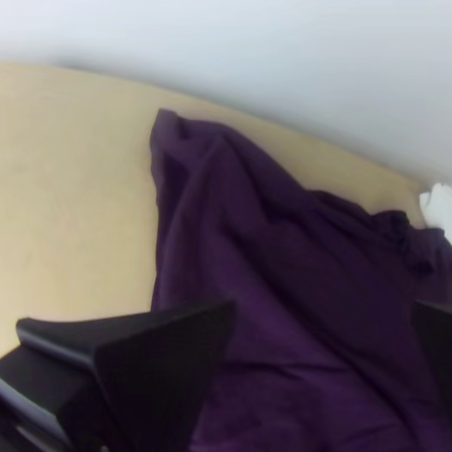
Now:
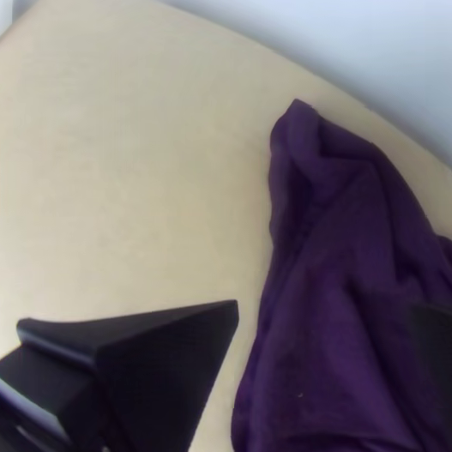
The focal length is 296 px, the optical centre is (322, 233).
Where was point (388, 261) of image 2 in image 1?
[257, 207]
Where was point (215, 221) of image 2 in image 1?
[115, 204]
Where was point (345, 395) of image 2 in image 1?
[246, 321]
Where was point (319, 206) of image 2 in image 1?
[187, 176]
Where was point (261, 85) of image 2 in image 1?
[138, 110]
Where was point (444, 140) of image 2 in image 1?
[324, 125]
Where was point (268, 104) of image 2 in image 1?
[145, 121]
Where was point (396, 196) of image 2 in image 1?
[252, 158]
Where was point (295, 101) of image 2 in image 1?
[160, 110]
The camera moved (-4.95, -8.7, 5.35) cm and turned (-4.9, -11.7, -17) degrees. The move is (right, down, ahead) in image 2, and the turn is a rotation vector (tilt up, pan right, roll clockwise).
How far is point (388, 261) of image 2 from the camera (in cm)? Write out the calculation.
Same point in image 1: (257, 207)
Lens distortion: small
Without the rotation = (257, 207) rotated by (4.9, 11.7, 17) degrees = (331, 173)
Parallax in y = 173 − 261 = -88 px
Pixels from centre = 173 − 233 = -60 px
Depth = (focal length × move down − pixels from centre × move ahead) ÷ parallax = (296 × (-8.7) − (-60) × 5.35) ÷ (-88) = (-2575.2 − (-321)) ÷ (-88) = -2254.2 ÷ (-88) = 25.6 cm
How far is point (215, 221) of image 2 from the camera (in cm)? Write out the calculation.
Same point in image 1: (115, 204)
Lens distortion: too large to triangulate
Estimated depth ≈ 20.1 cm
